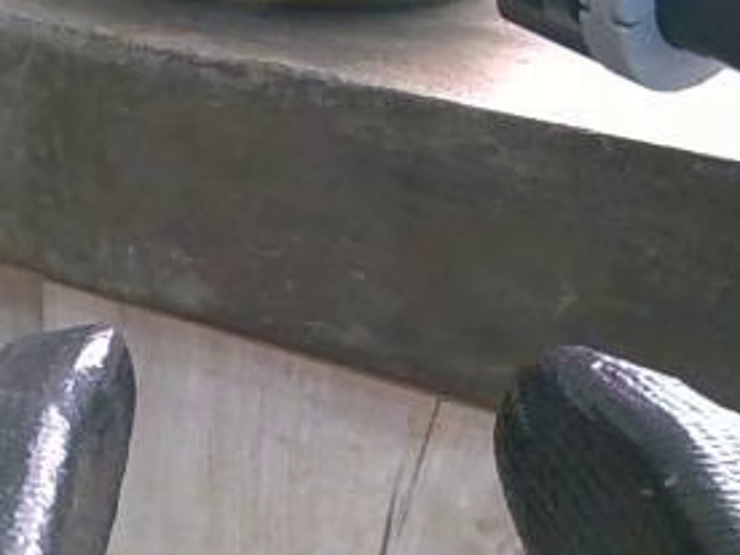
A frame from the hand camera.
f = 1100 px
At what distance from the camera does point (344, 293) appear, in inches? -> 11.1 inches
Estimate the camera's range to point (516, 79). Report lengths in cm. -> 26.8 centimetres
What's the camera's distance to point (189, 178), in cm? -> 28.1 centimetres
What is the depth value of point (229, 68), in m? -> 0.264 metres
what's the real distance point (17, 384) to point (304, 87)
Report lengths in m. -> 0.188 metres
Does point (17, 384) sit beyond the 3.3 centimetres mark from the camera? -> yes
